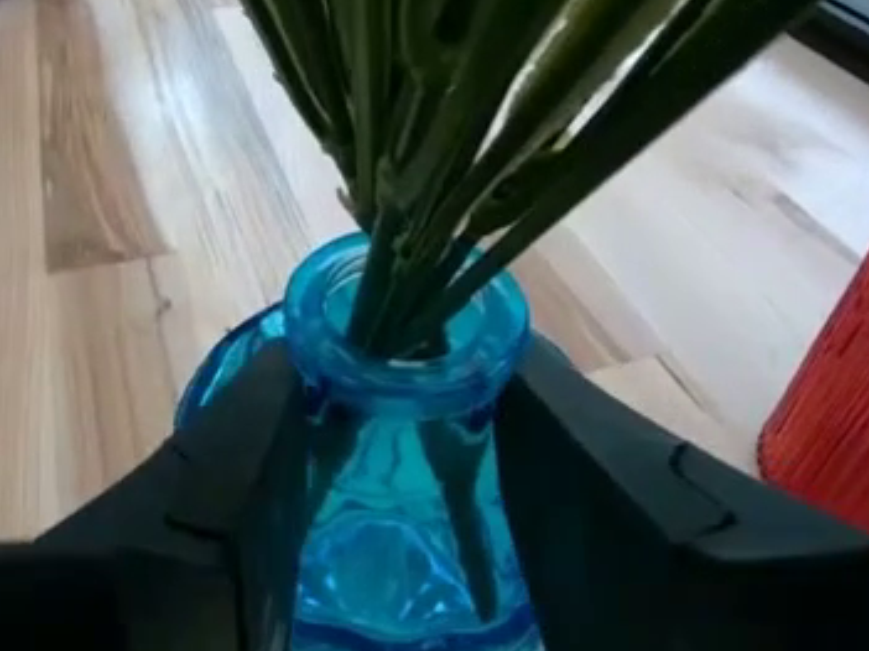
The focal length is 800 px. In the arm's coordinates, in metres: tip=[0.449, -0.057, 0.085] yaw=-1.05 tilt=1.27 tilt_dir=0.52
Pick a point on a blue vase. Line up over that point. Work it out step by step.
Blue vase: at (414, 617)
Where the gripper would land: below the picture
Error right in the picture ≈ 0.000 m
Error up in the picture ≈ -0.028 m (as if seen from straight overhead; perspective puts the point's pixel above the landing spot)
Picture right, in the arm's axes = (cos(yaw), sin(yaw)) = (cos(-1.05), sin(-1.05)) = (0.498, -0.867)
Picture up, in the arm's axes = (-sin(yaw), cos(yaw)) = (0.867, 0.498)
Move = error right × picture right + error up × picture up = 0.000 × (0.498, -0.867) + (-0.028) × (0.867, 0.498) = (-0.024, -0.014) m
New position = tip + move = (0.449, -0.057) + (-0.024, -0.014) = (0.425, -0.071) m
Distance to move = √((-0.024)² + (-0.014)²) = 0.028 m
Lined up already (within 0.02 m)? 0.028 ≥ 0.02, so no
